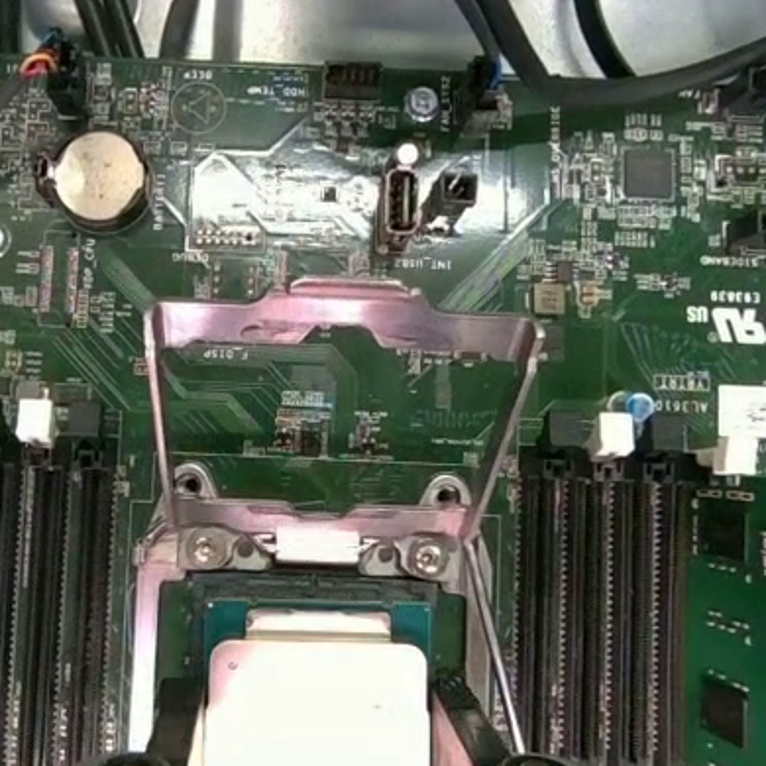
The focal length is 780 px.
Would a 0.03 meters slot accommodate the chip @ <649, 167> widthwise? Write 1 for yes and 0 for no. 1
